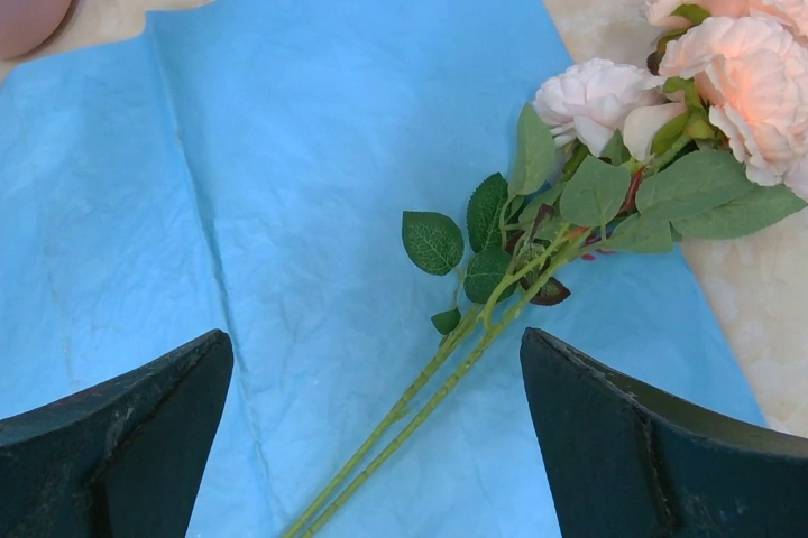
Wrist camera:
**Question:** As seen in the frame, should the salmon-pink vase @ (x=0, y=28) be carried up or down to reach the blue wrapping paper @ (x=201, y=163)?
**Answer:** Down.

**Question:** The salmon-pink vase @ (x=0, y=28) is fixed in place; which horizontal direction should the blue wrapping paper @ (x=201, y=163) be shifted to reach it?
**Answer:** Left.

